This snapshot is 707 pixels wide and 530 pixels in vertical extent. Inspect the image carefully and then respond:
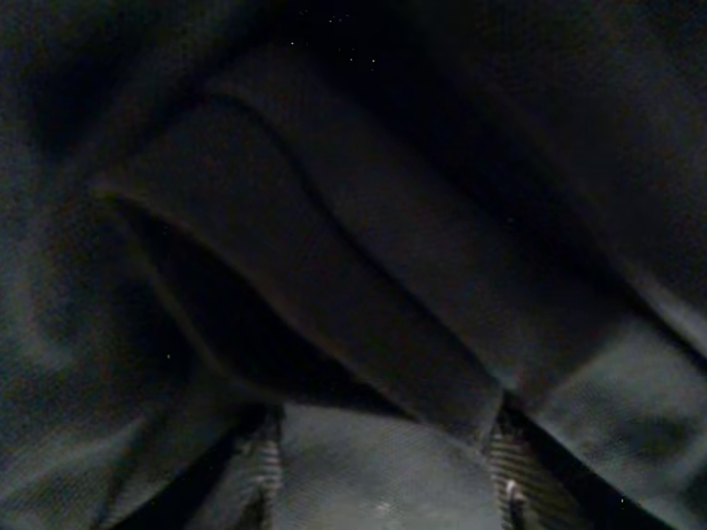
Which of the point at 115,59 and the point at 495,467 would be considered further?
the point at 495,467

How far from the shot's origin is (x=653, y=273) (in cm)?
8.4

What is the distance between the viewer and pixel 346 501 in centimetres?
11.0

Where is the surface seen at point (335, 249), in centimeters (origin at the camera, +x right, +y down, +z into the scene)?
(-0.3, -0.3, 8.2)

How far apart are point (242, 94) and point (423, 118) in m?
0.03

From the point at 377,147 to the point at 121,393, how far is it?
0.218ft

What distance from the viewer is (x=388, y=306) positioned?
0.09 m

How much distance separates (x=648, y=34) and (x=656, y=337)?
5.5 cm

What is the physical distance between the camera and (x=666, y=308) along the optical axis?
0.09 meters

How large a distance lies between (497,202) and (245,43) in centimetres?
4.8

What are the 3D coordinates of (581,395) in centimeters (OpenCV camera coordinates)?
(4.4, 2.5, 8.9)

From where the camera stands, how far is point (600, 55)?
0.07 metres

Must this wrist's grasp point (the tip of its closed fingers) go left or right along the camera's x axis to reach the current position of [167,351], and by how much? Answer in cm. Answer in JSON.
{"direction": "left", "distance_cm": 4.0}

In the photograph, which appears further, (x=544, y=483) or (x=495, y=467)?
(x=495, y=467)

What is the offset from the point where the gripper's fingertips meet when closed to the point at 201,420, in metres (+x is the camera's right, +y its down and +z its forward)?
(-0.035, -0.003, 0.001)

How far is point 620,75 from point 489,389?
59 millimetres

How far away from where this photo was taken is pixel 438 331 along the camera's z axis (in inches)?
3.43

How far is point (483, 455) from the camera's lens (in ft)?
0.32

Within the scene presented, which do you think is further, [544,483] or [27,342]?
[27,342]

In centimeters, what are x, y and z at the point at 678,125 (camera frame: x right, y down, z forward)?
(5.5, -2.3, 7.6)

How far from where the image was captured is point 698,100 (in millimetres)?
76

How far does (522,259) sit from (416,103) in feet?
0.11

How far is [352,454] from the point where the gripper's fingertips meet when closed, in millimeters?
12

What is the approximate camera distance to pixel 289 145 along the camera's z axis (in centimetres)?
7.6
